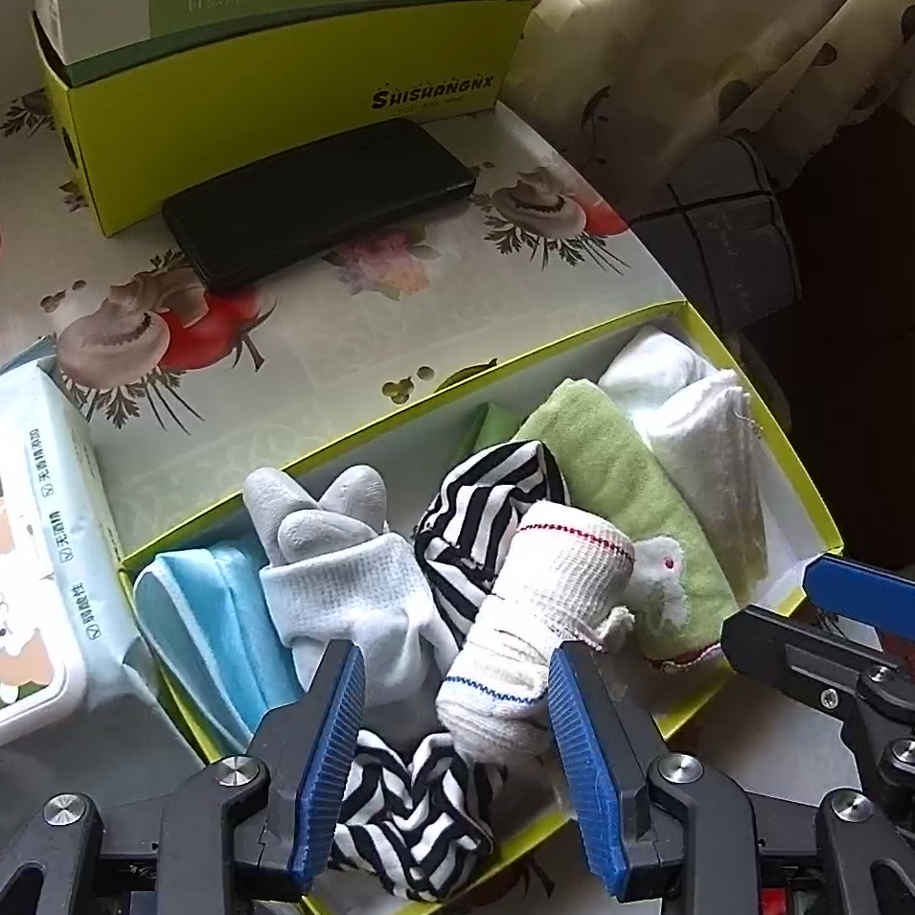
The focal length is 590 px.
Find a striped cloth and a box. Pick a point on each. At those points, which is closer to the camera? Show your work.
Striped cloth: at (463, 537), depth ≈ 18.6 cm
Box: at (148, 130), depth ≈ 20.9 cm
Comparison: 18.6 < 20.9
Answer: striped cloth
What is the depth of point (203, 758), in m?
0.170
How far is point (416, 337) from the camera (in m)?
0.268
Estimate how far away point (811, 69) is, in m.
0.480
